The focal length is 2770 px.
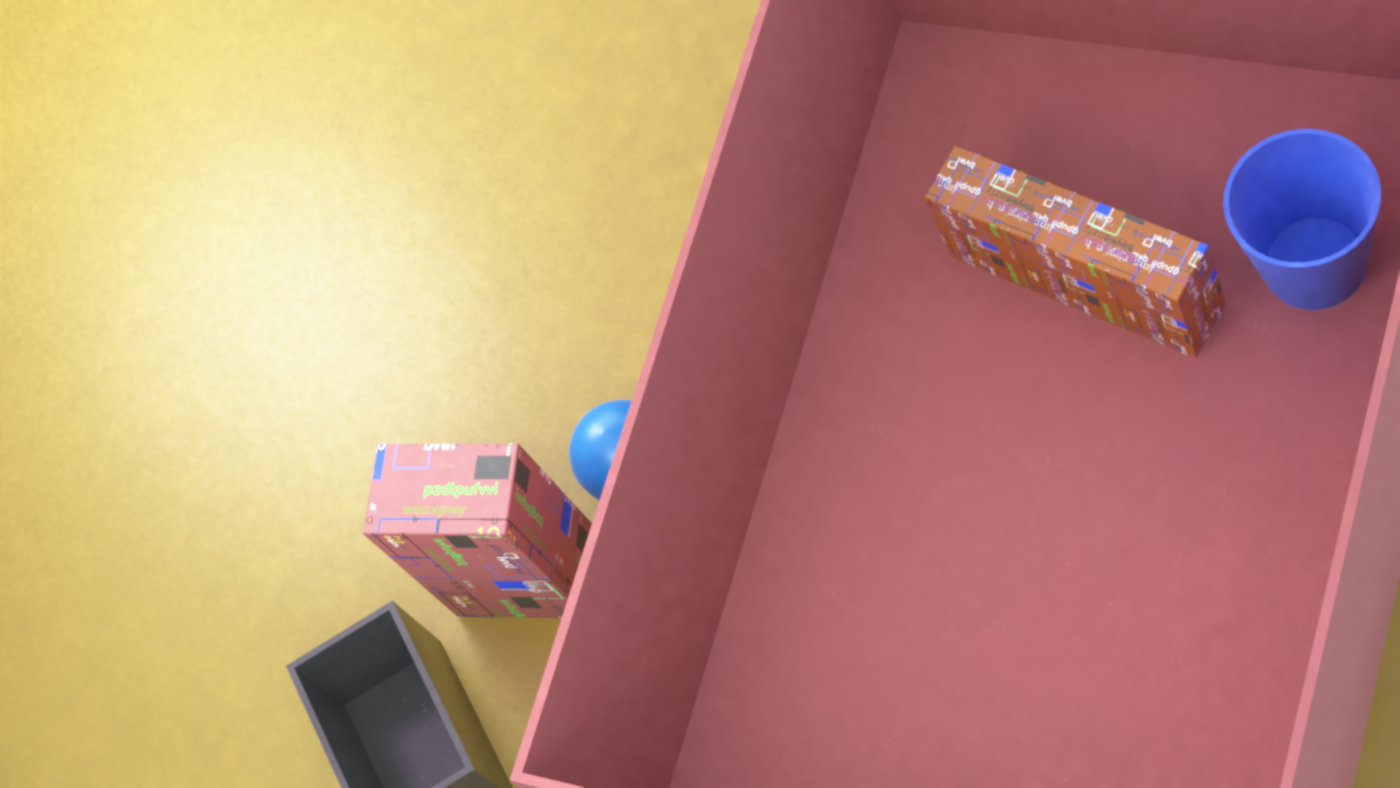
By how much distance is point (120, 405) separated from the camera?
1909mm

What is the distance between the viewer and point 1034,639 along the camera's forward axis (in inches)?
64.97

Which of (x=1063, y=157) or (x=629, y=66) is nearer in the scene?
(x=1063, y=157)

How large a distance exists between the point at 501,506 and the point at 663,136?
1.183 ft

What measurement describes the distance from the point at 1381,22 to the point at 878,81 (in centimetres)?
33.2

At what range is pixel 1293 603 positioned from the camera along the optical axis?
1.613m

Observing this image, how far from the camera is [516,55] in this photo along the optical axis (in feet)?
6.327

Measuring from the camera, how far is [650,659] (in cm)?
161.7

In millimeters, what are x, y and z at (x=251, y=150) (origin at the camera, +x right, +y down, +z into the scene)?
(-318, -173, 1962)

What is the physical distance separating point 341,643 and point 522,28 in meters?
0.482

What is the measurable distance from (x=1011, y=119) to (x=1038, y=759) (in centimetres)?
42.8

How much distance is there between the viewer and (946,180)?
1690 mm

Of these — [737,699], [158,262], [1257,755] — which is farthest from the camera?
[158,262]

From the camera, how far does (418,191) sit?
1.907 metres

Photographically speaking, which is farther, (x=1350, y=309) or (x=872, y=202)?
(x=872, y=202)

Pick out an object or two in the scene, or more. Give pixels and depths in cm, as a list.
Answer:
- cup (1305, 215): 169.8 cm

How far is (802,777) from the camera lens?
1.658 m

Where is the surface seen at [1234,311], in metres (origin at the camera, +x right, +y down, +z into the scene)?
(0.328, -0.051, 1.696)
